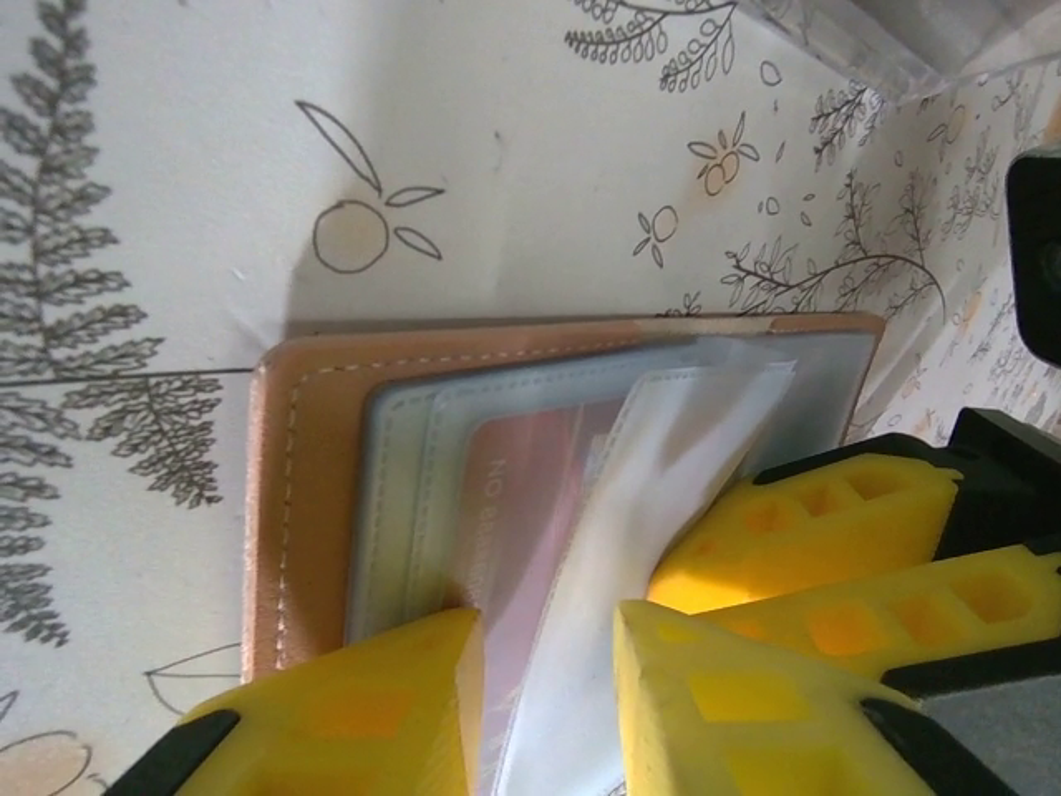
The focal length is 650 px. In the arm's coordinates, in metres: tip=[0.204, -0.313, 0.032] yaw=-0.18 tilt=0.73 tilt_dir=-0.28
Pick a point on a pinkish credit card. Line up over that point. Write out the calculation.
Pinkish credit card: at (514, 498)
Where the gripper would land: (496, 590)
Gap right in the picture ≈ 0.004 m
Gap up in the picture ≈ 0.016 m
Picture right, in the arm's axes = (cos(yaw), sin(yaw)) = (cos(-0.18), sin(-0.18)) = (0.984, -0.179)
Picture up, in the arm's axes = (-sin(yaw), cos(yaw)) = (0.179, 0.984)
Move = gap right * picture right + gap up * picture up = 0.004 * (0.984, -0.179) + 0.016 * (0.179, 0.984) = (0.007, 0.015) m
Target = tip + move = (0.204, -0.313) + (0.007, 0.015) = (0.211, -0.298) m
Distance to move = sqrt(0.007^2 + 0.015^2) = 0.017 m
Already lined up (within 0.02 m)? 0.017 < 0.02, so yes
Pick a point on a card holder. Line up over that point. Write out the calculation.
Card holder: at (307, 483)
Where the gripper would land: (496, 590)
Gap right in the picture ≈ -0.024 m
Gap up in the picture ≈ 0.031 m
Picture right, in the arm's axes = (cos(yaw), sin(yaw)) = (cos(-0.18), sin(-0.18)) = (0.984, -0.179)
Picture up, in the arm's axes = (-sin(yaw), cos(yaw)) = (0.179, 0.984)
Move = gap right * picture right + gap up * picture up = -0.024 * (0.984, -0.179) + 0.031 * (0.179, 0.984) = (-0.018, 0.035) m
Target = tip + move = (0.204, -0.313) + (-0.018, 0.035) = (0.186, -0.278) m
Distance to move = sqrt((-0.018)^2 + 0.035^2) = 0.039 m
Already lined up (within 0.02 m)? 0.039 >= 0.02, so no
